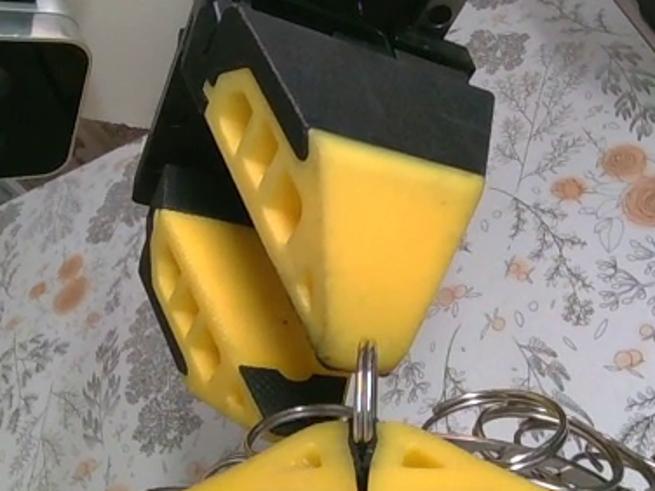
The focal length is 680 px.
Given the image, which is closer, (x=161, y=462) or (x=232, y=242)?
(x=232, y=242)

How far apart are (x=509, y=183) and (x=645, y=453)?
203 mm

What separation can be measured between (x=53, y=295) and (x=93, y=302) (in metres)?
0.063

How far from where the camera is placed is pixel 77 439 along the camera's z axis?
0.510 m

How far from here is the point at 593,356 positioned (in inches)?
14.16

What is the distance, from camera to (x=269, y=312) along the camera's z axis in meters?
0.150

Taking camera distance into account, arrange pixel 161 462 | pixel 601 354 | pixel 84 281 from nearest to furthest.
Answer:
pixel 601 354
pixel 161 462
pixel 84 281

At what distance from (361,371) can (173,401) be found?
41.2 cm

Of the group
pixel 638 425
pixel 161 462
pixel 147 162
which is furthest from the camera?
pixel 161 462

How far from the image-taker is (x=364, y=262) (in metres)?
0.112

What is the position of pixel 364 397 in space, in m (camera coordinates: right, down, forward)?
(0.005, 0.021, 0.095)

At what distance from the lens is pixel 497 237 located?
44.0 centimetres

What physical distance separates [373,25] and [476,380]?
272mm

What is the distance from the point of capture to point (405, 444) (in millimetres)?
85

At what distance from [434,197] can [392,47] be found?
56mm

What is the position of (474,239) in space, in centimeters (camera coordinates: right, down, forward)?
(9.8, -0.4, 44.8)

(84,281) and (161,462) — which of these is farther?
(84,281)

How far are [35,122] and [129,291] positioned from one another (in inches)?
17.95

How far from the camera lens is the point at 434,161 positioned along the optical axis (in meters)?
0.119

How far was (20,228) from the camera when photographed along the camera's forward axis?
0.766m

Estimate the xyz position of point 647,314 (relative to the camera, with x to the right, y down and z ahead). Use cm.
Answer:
(17.2, 3.7, 35.9)

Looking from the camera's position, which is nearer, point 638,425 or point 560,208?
point 638,425

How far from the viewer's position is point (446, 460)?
0.262 ft
